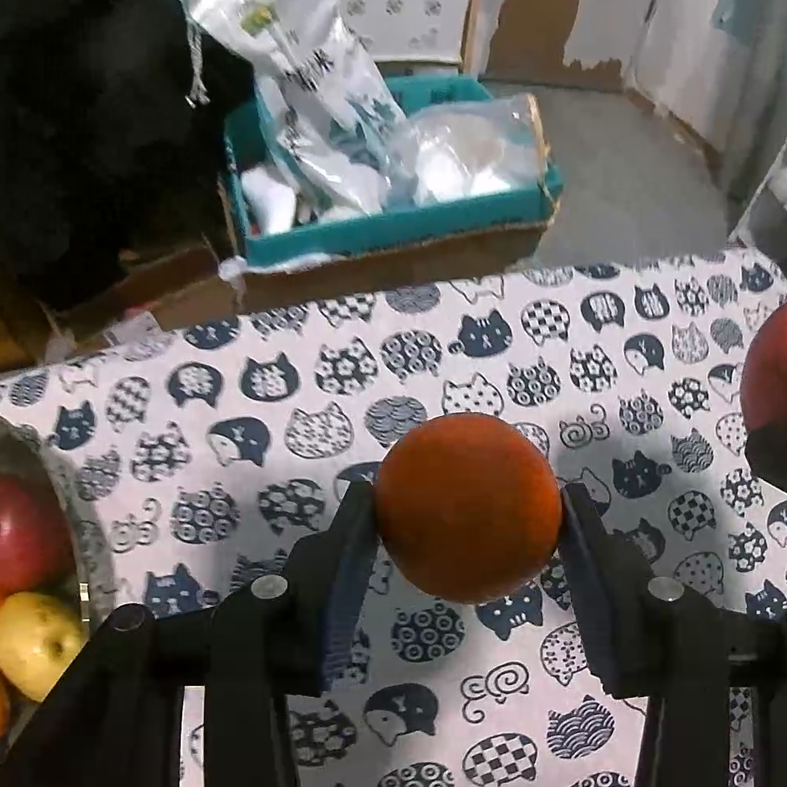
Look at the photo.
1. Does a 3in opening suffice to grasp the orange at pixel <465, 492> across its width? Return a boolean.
true
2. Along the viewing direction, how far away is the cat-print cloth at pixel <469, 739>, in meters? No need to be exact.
~0.21m
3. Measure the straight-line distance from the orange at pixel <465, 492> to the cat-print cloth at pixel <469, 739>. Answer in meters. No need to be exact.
~0.20m
